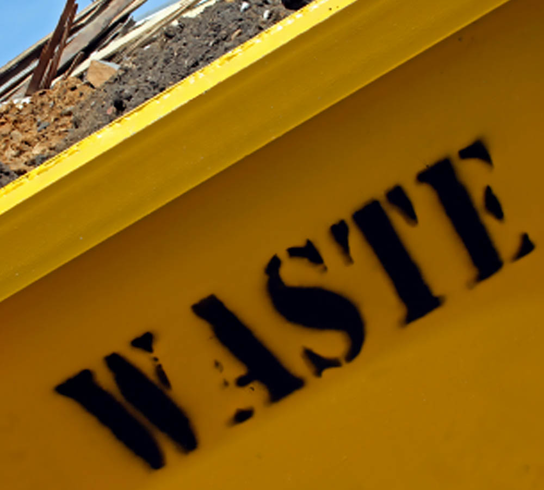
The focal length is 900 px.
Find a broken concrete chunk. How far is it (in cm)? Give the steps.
Position in the image: (100, 72)
Opposite edges: (87, 79), (118, 65)
Apparent size = sqrt((118 - 87)**2 + (79 - 65)**2) = 34 px
Physical size ~ 10.0 cm
Depth = focal length * physical size / apparent size = 900 * 10.0 / 34 = 264.7 cm
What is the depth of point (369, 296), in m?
1.61
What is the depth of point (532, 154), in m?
1.57
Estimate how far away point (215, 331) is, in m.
1.59
